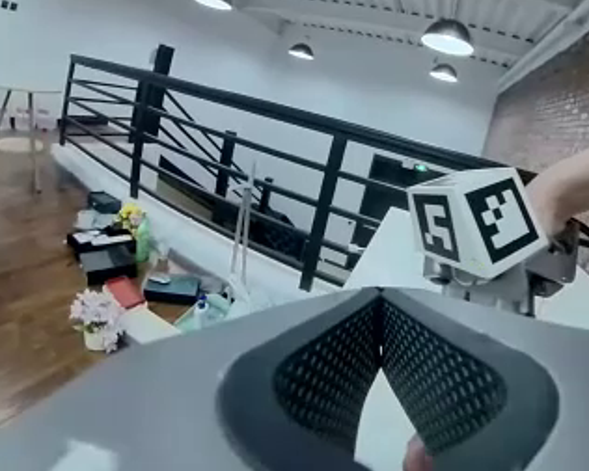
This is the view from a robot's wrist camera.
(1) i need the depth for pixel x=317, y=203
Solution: 4.4 feet.
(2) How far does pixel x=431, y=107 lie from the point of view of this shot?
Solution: 14.3 feet.
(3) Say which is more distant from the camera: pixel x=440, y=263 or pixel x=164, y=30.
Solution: Pixel x=164, y=30.
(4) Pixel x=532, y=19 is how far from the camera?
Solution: 6.7 feet.
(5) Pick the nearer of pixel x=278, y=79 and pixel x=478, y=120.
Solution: Pixel x=478, y=120.
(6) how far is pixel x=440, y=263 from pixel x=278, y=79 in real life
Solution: 20.4 feet.
